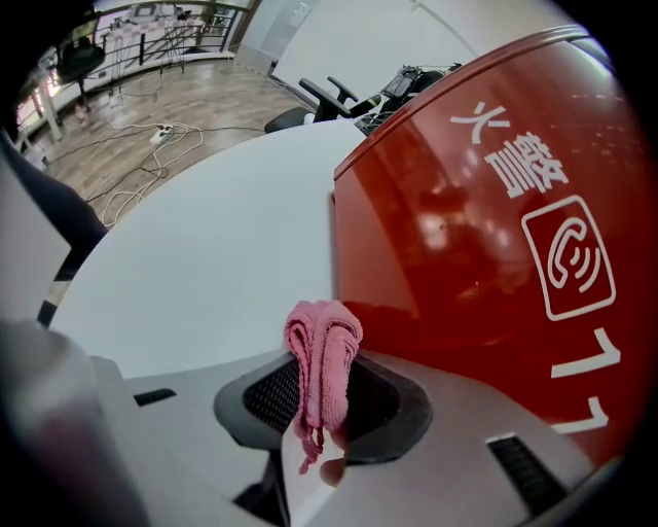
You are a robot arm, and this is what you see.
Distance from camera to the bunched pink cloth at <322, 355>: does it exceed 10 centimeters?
no
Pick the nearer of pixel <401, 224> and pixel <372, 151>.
pixel <401, 224>
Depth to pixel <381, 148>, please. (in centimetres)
11.5
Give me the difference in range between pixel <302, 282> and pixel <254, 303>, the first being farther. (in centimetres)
2.6
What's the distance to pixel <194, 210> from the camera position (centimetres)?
10.3
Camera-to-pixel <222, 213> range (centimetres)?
11.5
